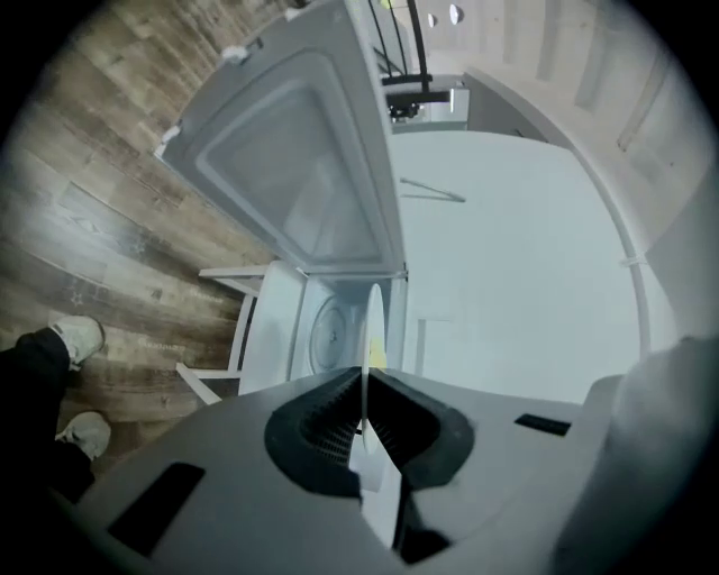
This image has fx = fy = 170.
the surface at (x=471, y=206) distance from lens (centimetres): 66.9
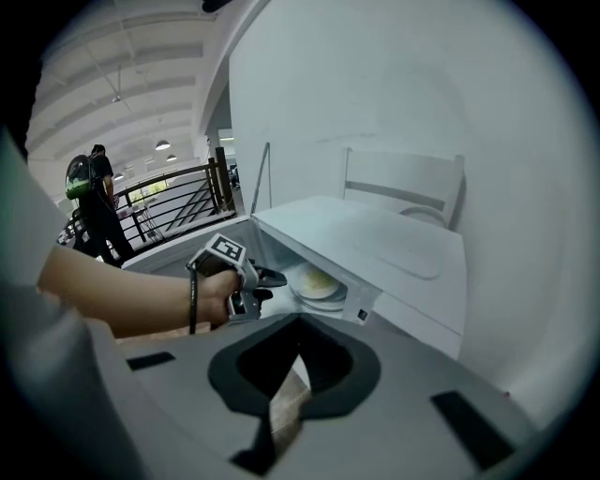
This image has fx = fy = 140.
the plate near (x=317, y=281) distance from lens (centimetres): 41.5
